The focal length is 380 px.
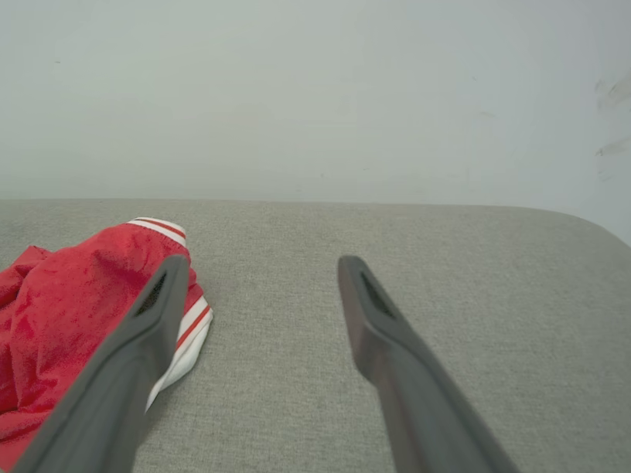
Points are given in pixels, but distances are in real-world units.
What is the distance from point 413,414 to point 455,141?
2.010 feet

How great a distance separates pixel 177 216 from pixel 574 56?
57.7cm

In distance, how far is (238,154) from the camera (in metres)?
0.619

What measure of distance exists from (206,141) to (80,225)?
0.857 ft

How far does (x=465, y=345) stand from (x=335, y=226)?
18.7 cm

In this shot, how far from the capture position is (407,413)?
0.068 meters

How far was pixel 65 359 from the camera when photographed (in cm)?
20.1

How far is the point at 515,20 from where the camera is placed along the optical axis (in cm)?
53.5

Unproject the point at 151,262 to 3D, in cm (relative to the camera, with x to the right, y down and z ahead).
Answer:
(-11.1, 1.7, 24.3)

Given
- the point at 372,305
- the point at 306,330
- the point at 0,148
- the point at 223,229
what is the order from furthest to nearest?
the point at 0,148, the point at 223,229, the point at 306,330, the point at 372,305

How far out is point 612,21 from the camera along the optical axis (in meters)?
0.541

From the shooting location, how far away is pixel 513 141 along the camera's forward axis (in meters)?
0.624

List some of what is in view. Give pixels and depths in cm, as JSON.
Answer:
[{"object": "garment", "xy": [26, 338], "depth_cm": 19.3}]

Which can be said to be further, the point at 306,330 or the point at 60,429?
the point at 306,330

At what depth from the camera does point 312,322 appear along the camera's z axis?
0.984 feet

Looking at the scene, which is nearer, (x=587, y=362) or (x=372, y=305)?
(x=372, y=305)

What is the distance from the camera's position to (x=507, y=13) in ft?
1.741

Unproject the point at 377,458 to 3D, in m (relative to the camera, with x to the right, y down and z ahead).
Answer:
(0.036, 0.130, 0.223)
